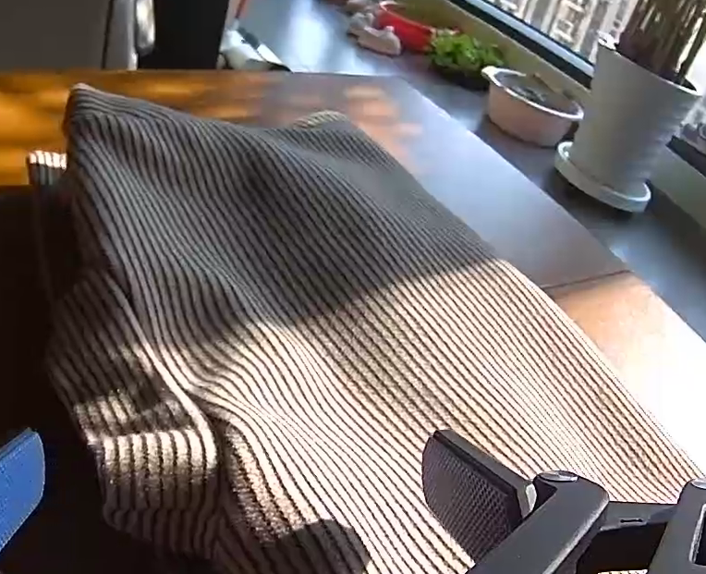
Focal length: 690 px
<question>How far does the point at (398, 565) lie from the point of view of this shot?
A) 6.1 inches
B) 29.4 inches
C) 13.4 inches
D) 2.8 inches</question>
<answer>A)</answer>
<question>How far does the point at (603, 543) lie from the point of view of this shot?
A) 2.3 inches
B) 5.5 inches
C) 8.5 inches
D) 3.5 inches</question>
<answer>D)</answer>
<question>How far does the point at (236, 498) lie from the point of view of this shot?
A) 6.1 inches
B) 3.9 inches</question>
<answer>A)</answer>
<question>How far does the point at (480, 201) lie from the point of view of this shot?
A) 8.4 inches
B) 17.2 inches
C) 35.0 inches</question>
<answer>B)</answer>
